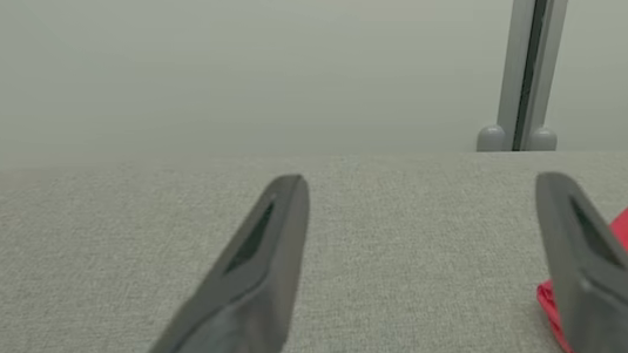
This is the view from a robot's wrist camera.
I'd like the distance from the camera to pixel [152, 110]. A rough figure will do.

Approximately 81 centimeters.

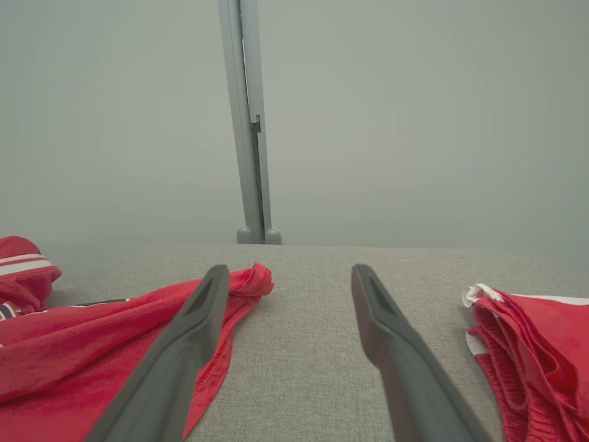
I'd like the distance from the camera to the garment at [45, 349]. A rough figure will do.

Approximately 19 centimeters.

